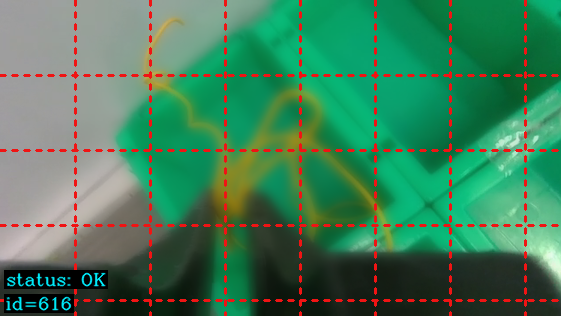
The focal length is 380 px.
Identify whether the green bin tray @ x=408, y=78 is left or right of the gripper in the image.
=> right
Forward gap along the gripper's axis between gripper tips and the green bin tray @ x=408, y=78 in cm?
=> approx. 14.1 centimetres
